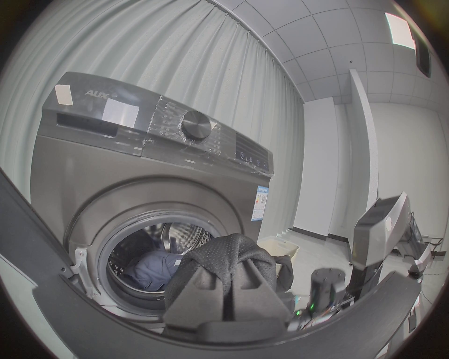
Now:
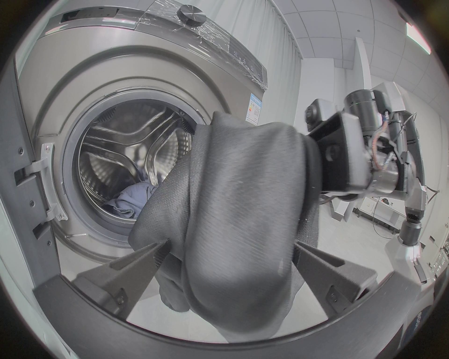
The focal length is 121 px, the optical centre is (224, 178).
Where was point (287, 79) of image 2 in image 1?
[292, 128]
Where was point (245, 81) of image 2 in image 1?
[252, 177]
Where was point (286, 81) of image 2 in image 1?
[292, 130]
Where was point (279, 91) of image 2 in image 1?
[286, 141]
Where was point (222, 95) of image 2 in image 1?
[230, 200]
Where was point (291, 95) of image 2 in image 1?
[298, 142]
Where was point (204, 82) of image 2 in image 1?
[213, 194]
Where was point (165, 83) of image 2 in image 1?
[179, 203]
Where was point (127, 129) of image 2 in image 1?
hidden
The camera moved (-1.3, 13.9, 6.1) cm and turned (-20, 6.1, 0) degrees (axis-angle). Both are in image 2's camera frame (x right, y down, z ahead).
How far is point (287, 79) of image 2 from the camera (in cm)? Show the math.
In image 1: (292, 128)
Lens distortion: too large to triangulate
Depth ≈ 142.4 cm
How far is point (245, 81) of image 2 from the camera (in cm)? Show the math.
In image 1: (252, 177)
Lens distortion: too large to triangulate
Depth ≈ 26.7 cm
